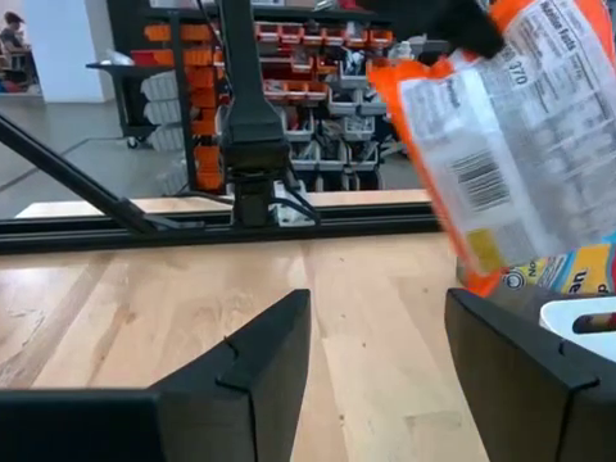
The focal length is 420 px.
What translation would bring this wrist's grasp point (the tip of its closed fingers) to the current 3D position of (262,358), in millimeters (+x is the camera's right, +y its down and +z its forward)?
(-26, 1, -40)

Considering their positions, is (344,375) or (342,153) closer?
(344,375)

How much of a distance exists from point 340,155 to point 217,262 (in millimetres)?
1758

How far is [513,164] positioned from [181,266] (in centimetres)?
40.8

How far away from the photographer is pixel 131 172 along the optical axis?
10.438 feet

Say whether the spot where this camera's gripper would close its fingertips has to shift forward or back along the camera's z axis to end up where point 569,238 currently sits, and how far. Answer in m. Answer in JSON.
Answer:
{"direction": "forward", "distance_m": 0.102}

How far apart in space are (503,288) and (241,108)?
0.357 metres

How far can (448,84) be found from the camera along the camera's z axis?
8.57 inches

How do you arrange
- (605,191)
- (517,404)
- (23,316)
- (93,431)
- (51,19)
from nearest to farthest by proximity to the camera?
(93,431)
(517,404)
(605,191)
(23,316)
(51,19)

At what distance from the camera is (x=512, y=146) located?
20.5cm

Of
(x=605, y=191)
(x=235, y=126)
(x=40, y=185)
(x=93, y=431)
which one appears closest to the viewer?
(x=93, y=431)

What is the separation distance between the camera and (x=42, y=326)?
16.20 inches

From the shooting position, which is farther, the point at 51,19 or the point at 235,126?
the point at 51,19

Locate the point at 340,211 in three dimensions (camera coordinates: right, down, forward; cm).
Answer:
(5.1, -3.0, 62.3)

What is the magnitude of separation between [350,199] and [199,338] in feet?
1.277

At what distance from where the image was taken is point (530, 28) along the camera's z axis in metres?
0.196

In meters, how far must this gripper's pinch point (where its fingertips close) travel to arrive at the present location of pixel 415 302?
0.348

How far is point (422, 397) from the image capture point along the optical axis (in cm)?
32.0

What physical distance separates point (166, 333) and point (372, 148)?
1.937 metres

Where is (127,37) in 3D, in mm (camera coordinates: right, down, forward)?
(-1591, -1716, 3798)

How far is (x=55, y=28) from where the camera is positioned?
14.809 ft

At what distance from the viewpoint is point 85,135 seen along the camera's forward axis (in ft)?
13.092

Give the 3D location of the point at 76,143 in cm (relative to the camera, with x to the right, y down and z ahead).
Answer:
(-205.7, -78.5, 384.7)

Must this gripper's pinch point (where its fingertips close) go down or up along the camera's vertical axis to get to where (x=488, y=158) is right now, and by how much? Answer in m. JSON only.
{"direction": "up", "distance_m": 0.057}

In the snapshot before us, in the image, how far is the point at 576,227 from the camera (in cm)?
20.7

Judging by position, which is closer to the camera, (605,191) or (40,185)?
(605,191)

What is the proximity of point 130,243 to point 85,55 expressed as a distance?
16.264 feet
